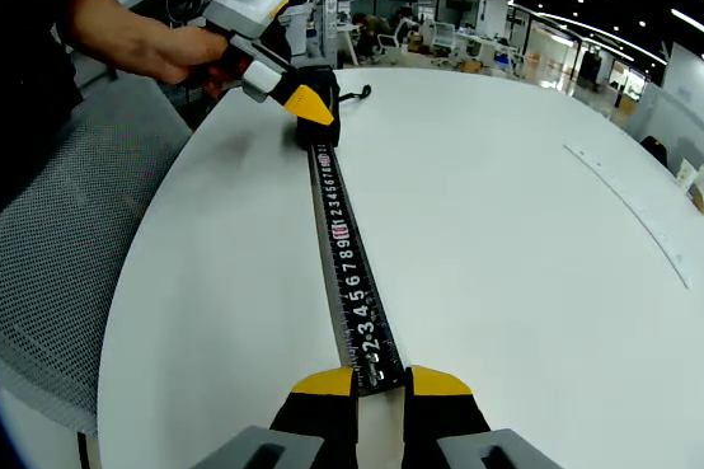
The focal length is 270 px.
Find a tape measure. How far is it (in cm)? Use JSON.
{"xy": [366, 342], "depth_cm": 12.4}
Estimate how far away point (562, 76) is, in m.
3.751
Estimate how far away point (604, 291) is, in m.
0.163
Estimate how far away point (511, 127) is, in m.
0.364
